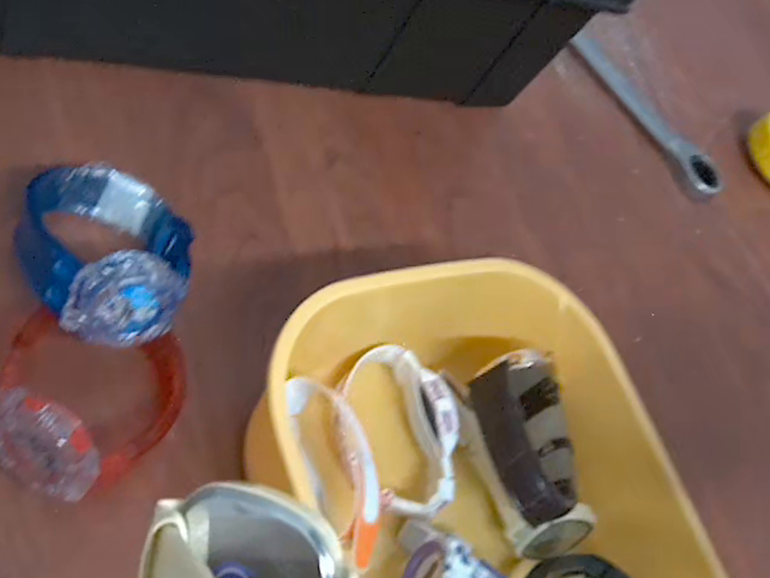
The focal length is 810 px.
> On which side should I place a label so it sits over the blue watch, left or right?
left
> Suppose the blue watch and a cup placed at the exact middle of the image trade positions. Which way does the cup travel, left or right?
left
